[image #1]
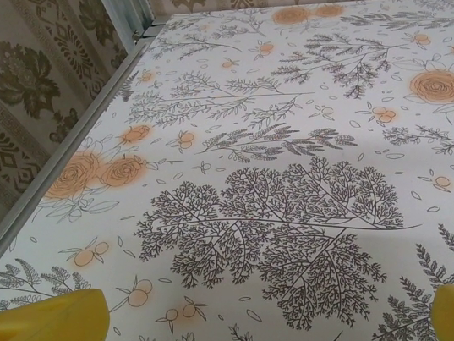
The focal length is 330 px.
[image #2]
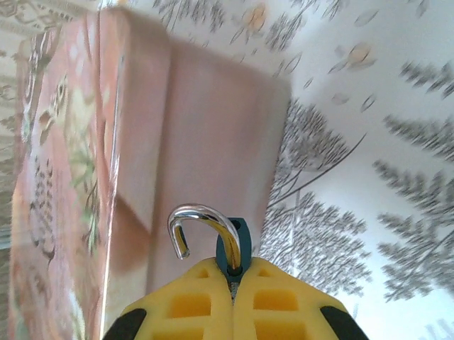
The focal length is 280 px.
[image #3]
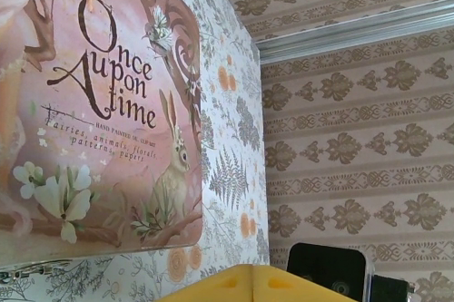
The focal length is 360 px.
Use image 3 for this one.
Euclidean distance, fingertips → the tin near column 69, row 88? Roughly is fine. About 4 inches.
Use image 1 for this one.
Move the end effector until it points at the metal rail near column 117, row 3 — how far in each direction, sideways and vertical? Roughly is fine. 7 inches left, 4 inches up.
